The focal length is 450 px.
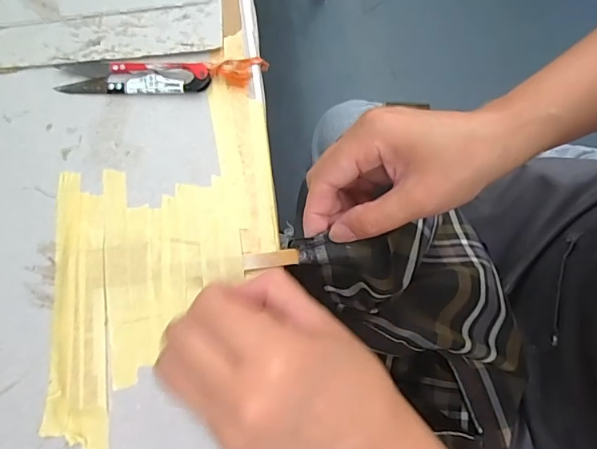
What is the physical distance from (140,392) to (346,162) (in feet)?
0.566

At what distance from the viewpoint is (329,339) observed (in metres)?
0.204

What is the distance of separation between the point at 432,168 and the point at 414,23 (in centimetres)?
115.1

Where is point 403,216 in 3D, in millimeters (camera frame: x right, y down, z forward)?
(57, -4, 244)

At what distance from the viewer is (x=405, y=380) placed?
17.06 inches

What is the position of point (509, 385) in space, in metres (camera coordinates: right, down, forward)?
(0.185, 0.141, 0.394)

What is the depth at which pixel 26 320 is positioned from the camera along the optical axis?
0.263 meters

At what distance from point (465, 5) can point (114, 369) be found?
1.307 metres

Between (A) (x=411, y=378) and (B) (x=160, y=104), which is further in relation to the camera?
(A) (x=411, y=378)

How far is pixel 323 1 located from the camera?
1.203 meters

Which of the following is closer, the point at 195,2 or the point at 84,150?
the point at 84,150

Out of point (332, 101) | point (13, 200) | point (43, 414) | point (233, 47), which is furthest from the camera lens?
point (332, 101)

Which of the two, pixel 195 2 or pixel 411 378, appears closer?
pixel 195 2

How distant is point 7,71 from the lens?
1.025 feet

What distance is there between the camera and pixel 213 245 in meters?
0.274

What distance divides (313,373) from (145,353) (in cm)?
11.7

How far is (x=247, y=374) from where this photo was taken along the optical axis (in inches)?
7.21

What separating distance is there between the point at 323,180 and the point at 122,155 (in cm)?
13.5

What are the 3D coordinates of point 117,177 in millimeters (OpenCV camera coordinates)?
(-116, -30, 288)

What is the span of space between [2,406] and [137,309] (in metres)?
0.088

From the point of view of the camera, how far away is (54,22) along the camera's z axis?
12.70 inches

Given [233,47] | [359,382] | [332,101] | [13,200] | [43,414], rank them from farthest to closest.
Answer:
[332,101] → [233,47] → [13,200] → [43,414] → [359,382]

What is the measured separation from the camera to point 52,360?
0.257 m
